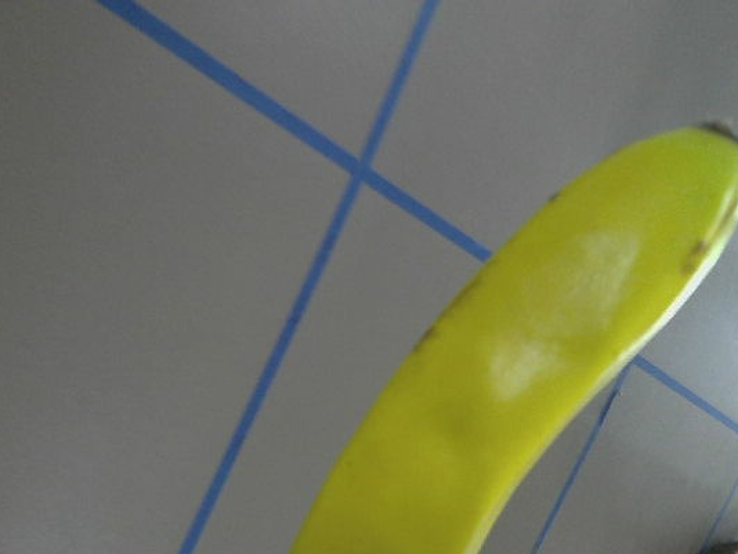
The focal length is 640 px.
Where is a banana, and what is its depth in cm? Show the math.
Position in the image: (563, 307)
Edge pixels: (419, 343), (554, 437)
Apparent size = √((554 − 419)² + (437 − 343)²) = 165 px
Physical size ≈ 3.2 cm
Depth = focal length × physical size / apparent size = 640 × 3.2 / 165 = 12.4 cm
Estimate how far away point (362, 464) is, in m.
0.128
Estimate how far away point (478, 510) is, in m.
0.122
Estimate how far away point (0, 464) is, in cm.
34.3
